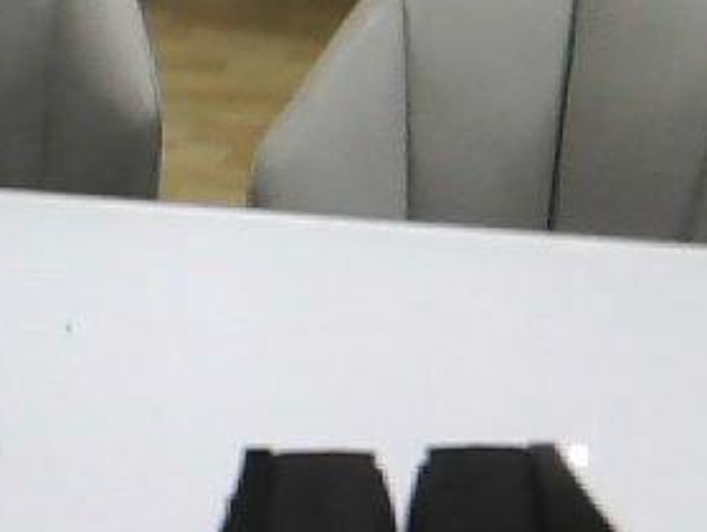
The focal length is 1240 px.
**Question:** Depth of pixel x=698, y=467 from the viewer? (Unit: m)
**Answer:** The camera sees pixel x=698, y=467 at a depth of 0.677m.

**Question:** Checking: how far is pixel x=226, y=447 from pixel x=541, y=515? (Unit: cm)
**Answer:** Pixel x=541, y=515 lies at a distance from pixel x=226, y=447 of about 59.1cm.

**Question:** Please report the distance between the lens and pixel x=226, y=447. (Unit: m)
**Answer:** The z-distance from the camera to pixel x=226, y=447 is 0.686m.

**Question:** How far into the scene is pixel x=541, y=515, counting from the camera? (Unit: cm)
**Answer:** From where the picture was taken, pixel x=541, y=515 is about 10.6cm away.

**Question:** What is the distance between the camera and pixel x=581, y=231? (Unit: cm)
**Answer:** From the viewpoint of this photo, pixel x=581, y=231 is 105.0cm away.

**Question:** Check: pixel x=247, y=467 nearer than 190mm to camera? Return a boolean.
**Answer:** True

